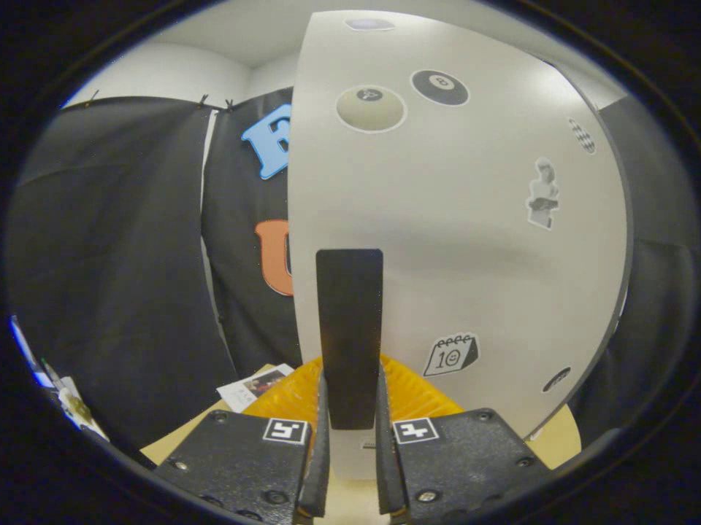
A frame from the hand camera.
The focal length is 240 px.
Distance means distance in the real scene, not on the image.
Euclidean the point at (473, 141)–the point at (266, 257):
899 millimetres.
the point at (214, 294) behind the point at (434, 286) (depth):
870 millimetres.
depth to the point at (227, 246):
958 millimetres.
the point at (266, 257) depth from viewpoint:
920 millimetres.
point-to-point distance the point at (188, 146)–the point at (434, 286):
1239 millimetres.
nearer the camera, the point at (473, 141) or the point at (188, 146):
The point at (473, 141).
